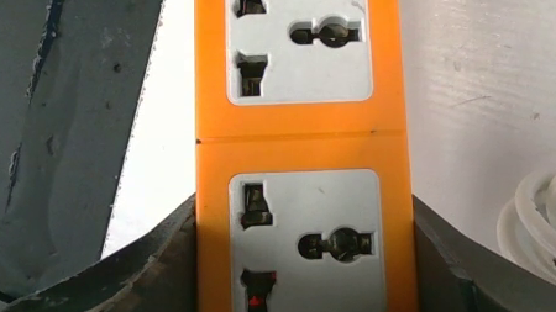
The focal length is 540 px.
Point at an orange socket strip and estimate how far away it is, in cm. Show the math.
Position in the image: (303, 172)
Opposite edges: (197, 119), (404, 111)
Span in pixels = √((404 − 197)² + (119 − 111)²) = 207 px
Real span ≈ 4.8 cm
Depth = focal length × real span / span in pixels = 540 × 4.8 / 207 = 12.5 cm
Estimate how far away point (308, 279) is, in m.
0.118
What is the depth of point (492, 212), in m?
0.212
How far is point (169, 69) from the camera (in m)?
0.252
